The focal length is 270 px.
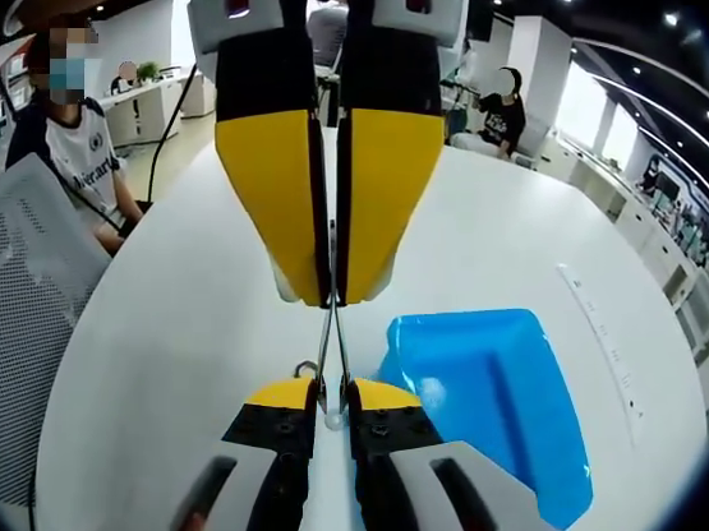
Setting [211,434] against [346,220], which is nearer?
[346,220]

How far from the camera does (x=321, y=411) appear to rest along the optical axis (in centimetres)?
15.5

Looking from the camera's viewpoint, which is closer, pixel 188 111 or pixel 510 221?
pixel 510 221

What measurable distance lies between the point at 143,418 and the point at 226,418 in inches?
2.46

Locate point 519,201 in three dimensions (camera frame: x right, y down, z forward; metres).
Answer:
(0.333, -0.126, 0.459)

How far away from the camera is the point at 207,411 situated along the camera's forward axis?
136mm

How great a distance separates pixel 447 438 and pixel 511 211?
40.2 centimetres

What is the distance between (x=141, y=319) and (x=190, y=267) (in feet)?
0.233

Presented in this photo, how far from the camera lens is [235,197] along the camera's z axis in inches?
12.39

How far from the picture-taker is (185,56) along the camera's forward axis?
2.684 metres

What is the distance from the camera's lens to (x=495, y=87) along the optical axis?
1.410 metres

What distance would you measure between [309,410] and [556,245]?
46.1 centimetres

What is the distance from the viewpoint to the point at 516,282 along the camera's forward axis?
277mm

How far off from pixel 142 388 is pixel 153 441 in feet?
0.133

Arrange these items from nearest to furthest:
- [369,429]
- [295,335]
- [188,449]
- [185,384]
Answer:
1. [369,429]
2. [188,449]
3. [185,384]
4. [295,335]

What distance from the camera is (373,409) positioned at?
0.265ft

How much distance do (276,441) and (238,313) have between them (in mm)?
152

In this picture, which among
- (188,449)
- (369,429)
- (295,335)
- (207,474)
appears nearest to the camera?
(207,474)

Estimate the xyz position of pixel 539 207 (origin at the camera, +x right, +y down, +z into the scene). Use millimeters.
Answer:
(395, -119, 465)

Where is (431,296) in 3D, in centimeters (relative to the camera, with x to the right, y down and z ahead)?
(7.1, 2.9, 24.3)

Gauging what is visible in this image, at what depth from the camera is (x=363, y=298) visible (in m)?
0.068

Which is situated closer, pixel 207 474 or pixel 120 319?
pixel 207 474

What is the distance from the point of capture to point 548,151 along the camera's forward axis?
2.391 metres
